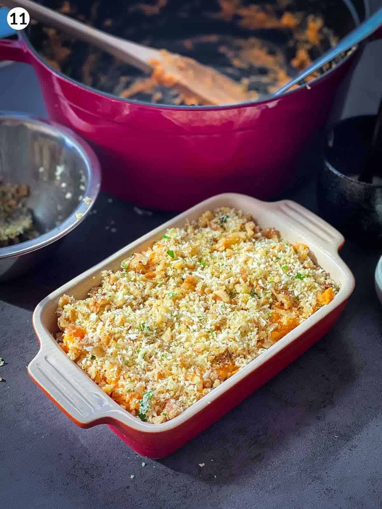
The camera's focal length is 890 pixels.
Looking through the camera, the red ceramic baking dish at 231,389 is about 55.8 centimeters away.
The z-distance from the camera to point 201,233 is 66.0 centimeters.
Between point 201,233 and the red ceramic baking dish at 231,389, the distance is 14.4 centimeters.
